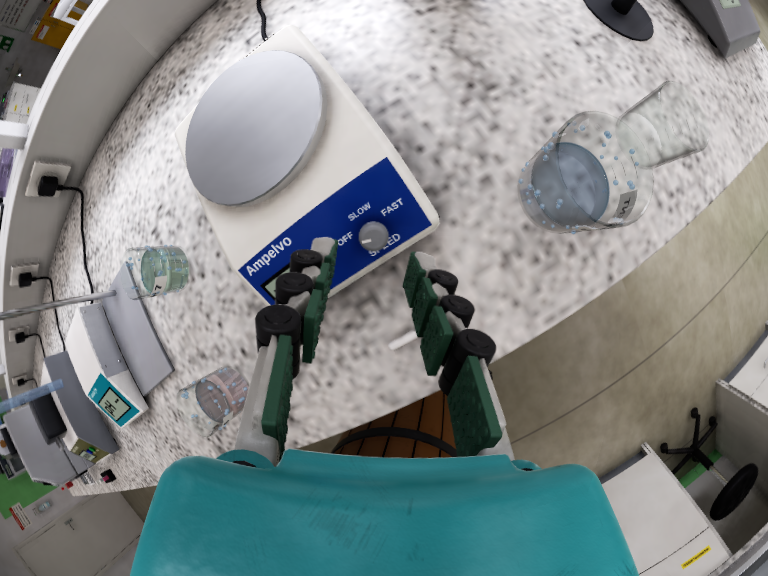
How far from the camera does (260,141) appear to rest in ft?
0.624

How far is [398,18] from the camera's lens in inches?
8.66

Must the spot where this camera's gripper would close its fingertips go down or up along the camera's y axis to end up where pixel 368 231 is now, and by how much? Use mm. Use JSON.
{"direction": "up", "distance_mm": 32}

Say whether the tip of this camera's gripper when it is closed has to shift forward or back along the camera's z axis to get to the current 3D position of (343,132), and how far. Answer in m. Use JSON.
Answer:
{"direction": "forward", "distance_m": 0.040}

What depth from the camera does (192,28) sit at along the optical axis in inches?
10.49

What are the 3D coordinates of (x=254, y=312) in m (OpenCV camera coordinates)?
(-0.133, 0.025, 0.291)

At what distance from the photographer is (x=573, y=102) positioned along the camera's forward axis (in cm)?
20.1

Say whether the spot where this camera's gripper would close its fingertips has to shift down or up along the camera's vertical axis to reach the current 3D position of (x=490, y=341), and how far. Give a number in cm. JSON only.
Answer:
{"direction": "down", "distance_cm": 2.3}

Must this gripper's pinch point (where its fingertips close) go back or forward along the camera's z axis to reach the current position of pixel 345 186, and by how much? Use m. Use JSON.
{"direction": "forward", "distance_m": 0.047}

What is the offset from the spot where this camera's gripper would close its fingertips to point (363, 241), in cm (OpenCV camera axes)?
(-0.8, -2.6, 4.6)

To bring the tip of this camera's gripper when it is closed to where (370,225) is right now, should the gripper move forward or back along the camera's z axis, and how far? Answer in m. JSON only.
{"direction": "forward", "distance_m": 0.042}

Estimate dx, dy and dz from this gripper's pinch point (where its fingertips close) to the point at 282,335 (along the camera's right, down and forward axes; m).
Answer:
(-0.024, 0.018, -0.065)

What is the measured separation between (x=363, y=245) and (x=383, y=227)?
0.058ft

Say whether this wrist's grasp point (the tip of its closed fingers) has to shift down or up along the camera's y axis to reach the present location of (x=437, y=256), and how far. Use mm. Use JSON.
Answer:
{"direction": "up", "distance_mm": 22}

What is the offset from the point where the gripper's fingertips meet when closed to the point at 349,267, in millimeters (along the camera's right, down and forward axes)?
(-20, -11, 78)

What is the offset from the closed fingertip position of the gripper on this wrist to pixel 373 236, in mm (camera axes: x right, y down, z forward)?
(-1, -29, 45)

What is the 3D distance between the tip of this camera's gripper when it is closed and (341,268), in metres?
0.083

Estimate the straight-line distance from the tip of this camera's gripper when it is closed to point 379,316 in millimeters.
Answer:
119

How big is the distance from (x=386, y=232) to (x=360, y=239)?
0.058 feet

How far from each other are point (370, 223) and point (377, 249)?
0.018 metres
